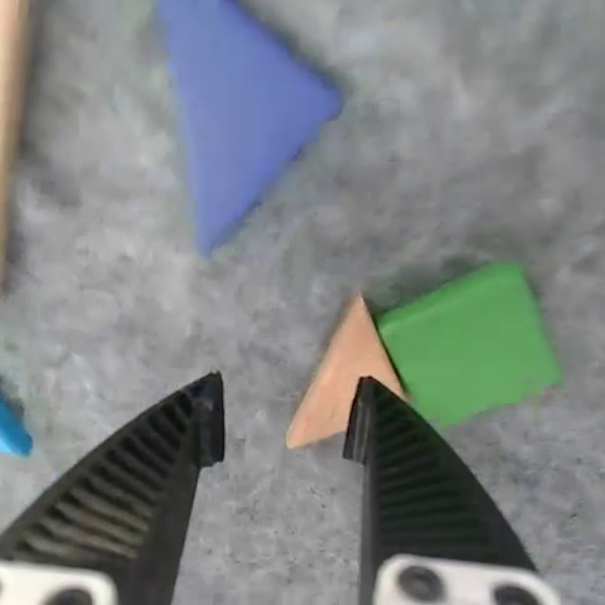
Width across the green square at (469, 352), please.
3.6cm
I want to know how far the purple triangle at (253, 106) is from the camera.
12.3cm
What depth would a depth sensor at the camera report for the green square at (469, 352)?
14.3cm
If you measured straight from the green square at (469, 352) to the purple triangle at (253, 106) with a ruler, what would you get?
7.9cm
